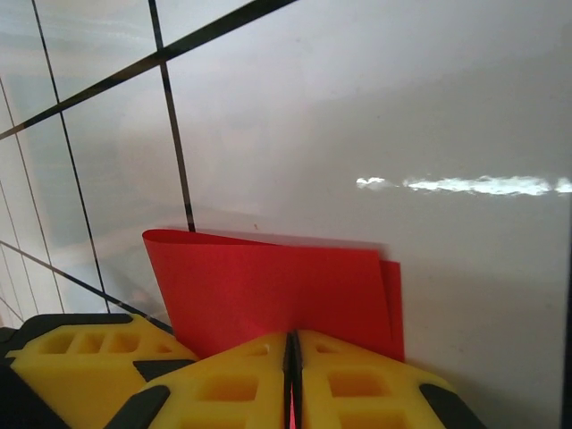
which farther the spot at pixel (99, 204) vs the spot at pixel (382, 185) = spot at pixel (99, 204)
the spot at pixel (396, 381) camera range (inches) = 2.5
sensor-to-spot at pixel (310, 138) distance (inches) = 3.0
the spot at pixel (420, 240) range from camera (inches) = 2.6
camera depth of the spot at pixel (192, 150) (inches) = 4.2
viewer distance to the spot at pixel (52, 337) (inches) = 5.0
